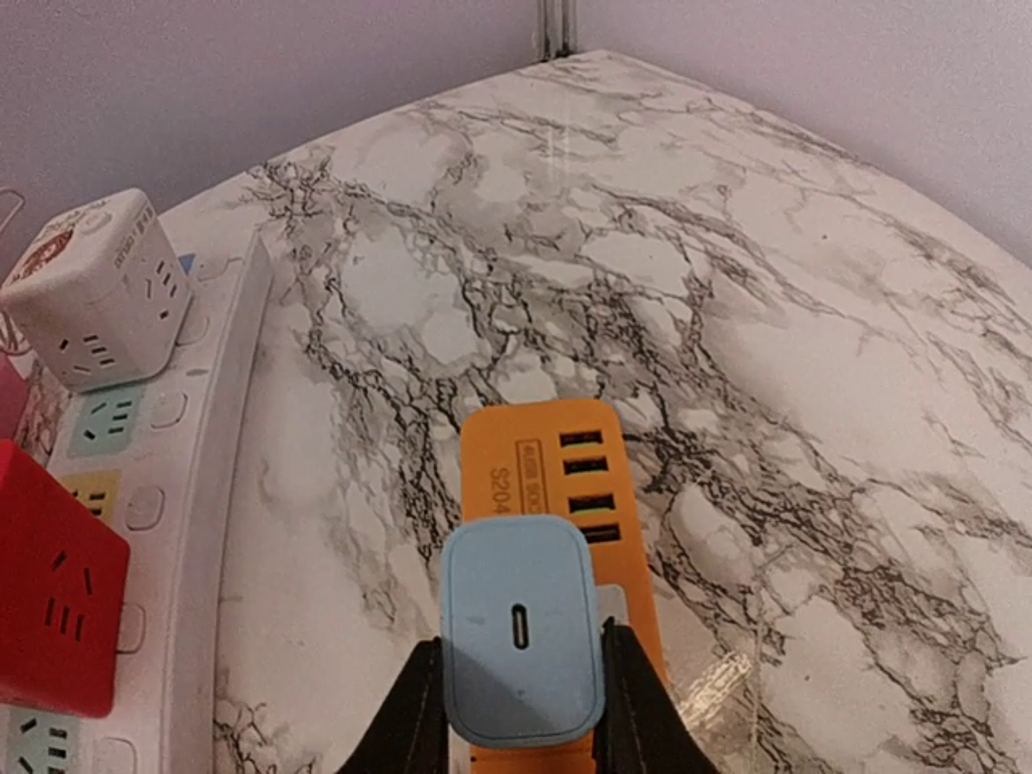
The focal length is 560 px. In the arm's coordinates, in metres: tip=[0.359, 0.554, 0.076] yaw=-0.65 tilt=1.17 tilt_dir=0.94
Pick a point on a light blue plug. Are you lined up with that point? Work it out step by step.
Light blue plug: pixel (518, 621)
Spot straight below the gripper: (509, 665)
Offset right in the picture: about 0.003 m
Offset up in the picture: about 0.006 m
Picture right, in the arm's axes = (cos(yaw), sin(yaw)) = (cos(-0.65), sin(-0.65)) = (0.796, -0.605)
Picture up, in the arm's axes = (-sin(yaw), cos(yaw)) = (0.605, 0.796)
Move = offset right * picture right + offset up * picture up = 0.003 * (0.796, -0.605) + 0.006 * (0.605, 0.796) = (0.006, 0.003) m
Goal = tip + move = (0.359, 0.554) + (0.006, 0.003) = (0.365, 0.557) m
Length of the move = sqrt(0.006^2 + 0.003^2) = 0.007 m
Lined up (within 0.02 m)? 0.007 < 0.02, so yes
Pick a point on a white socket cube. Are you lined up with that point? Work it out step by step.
White socket cube: pixel (100, 287)
Spot straight below the gripper: (509, 665)
Offset right in the picture: about -0.137 m
Offset up in the picture: about 0.106 m
Picture right, in the arm's axes = (cos(yaw), sin(yaw)) = (cos(-0.65), sin(-0.65)) = (0.796, -0.605)
Picture up, in the arm's axes = (-sin(yaw), cos(yaw)) = (0.605, 0.796)
Move = offset right * picture right + offset up * picture up = -0.137 * (0.796, -0.605) + 0.106 * (0.605, 0.796) = (-0.045, 0.167) m
Goal = tip + move = (0.359, 0.554) + (-0.045, 0.167) = (0.314, 0.721) m
Length of the move = sqrt((-0.045)^2 + 0.167^2) = 0.173 m
Lined up (within 0.02 m)? 0.173 >= 0.02, so no
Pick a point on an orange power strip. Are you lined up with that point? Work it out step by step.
Orange power strip: pixel (549, 470)
Spot straight below the gripper: (509, 665)
Offset right in the picture: about 0.011 m
Offset up in the picture: about 0.063 m
Picture right, in the arm's axes = (cos(yaw), sin(yaw)) = (cos(-0.65), sin(-0.65)) = (0.796, -0.605)
Picture up, in the arm's axes = (-sin(yaw), cos(yaw)) = (0.605, 0.796)
Move = offset right * picture right + offset up * picture up = 0.011 * (0.796, -0.605) + 0.063 * (0.605, 0.796) = (0.047, 0.043) m
Goal = tip + move = (0.359, 0.554) + (0.047, 0.043) = (0.406, 0.597) m
Length of the move = sqrt(0.047^2 + 0.043^2) = 0.064 m
Lined up (within 0.02 m)? 0.064 >= 0.02, so no
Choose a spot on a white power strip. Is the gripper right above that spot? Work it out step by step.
White power strip: pixel (226, 484)
Spot straight below the gripper: (509, 665)
Offset right in the picture: about -0.105 m
Offset up in the picture: about 0.072 m
Picture right, in the arm's axes = (cos(yaw), sin(yaw)) = (cos(-0.65), sin(-0.65)) = (0.796, -0.605)
Picture up, in the arm's axes = (-sin(yaw), cos(yaw)) = (0.605, 0.796)
Move = offset right * picture right + offset up * picture up = -0.105 * (0.796, -0.605) + 0.072 * (0.605, 0.796) = (-0.040, 0.121) m
Goal = tip + move = (0.359, 0.554) + (-0.040, 0.121) = (0.319, 0.675) m
Length of the move = sqrt((-0.040)^2 + 0.121^2) = 0.127 m
Lined up (within 0.02 m)? 0.127 >= 0.02, so no
